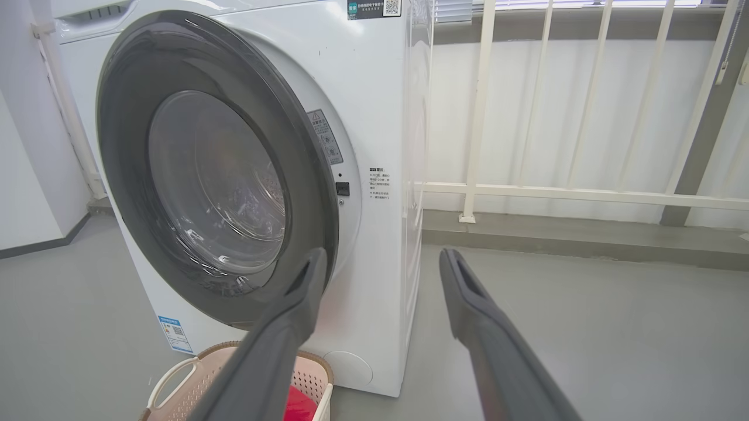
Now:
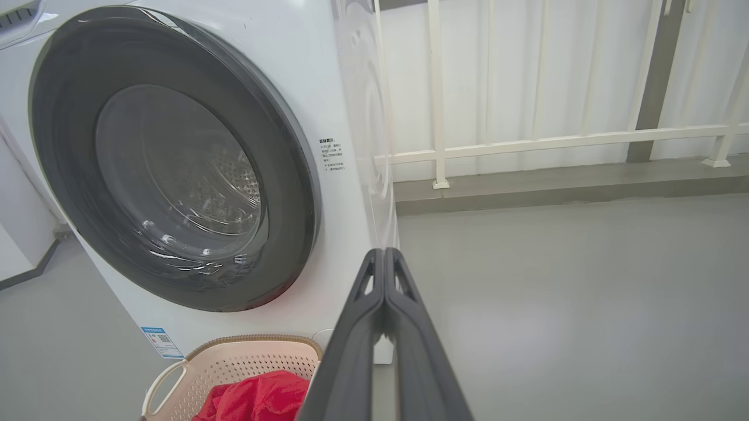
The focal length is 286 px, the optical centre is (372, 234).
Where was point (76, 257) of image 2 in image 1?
[105, 233]
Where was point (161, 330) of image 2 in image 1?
[177, 322]
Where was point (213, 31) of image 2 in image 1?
[289, 53]
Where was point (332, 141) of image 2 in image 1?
[382, 171]
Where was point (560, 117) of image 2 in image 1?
[597, 169]
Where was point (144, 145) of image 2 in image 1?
[199, 146]
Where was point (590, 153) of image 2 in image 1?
[624, 210]
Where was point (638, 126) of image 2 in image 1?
[676, 190]
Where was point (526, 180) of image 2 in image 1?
[554, 227]
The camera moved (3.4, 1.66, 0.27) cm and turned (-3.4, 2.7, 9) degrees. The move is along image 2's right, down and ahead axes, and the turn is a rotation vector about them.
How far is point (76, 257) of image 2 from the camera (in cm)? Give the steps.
Match in image 1: (105, 233)
Lens distortion: too large to triangulate
Estimated depth ~ 149.7 cm
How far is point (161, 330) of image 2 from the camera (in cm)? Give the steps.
Match in image 1: (177, 322)
Lens distortion: small
Without the rotation = (177, 322) rotated by (3.4, -2.7, -9) degrees = (176, 337)
Shift in x = 176 - 161 = 15 px
Pixels from centre = 176 - 372 = -196 px
Depth = (focal length * move right - pixels from centre * move ahead) / shift = (286 * 3.4 - (-196) * 0.27) / 15 = (972.4 - (-52.92)) / 15 = 1025.32 / 15 = 68.4 cm
